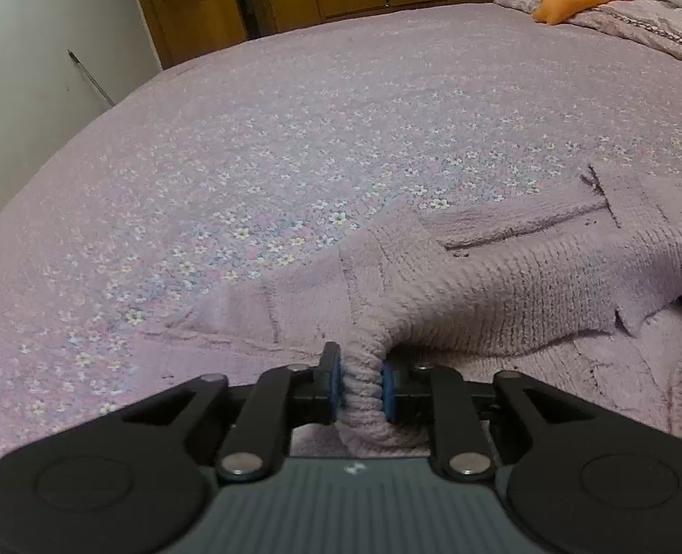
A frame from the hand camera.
farther of the point at (64, 247) and the point at (616, 130) = The point at (64, 247)
the point at (75, 89) observed depth = 216.1 centimeters
3D distance between the point at (408, 231) and the point at (64, 247) = 38.8 centimeters
camera depth of the point at (408, 231) = 26.8 centimeters
distance to the point at (523, 68) minus distance to the point at (543, 106) = 10.4 centimeters
viewer distance to the point at (596, 116) = 34.4 centimeters
measured distance the point at (543, 106) to the point at (616, 130) = 9.5 centimeters
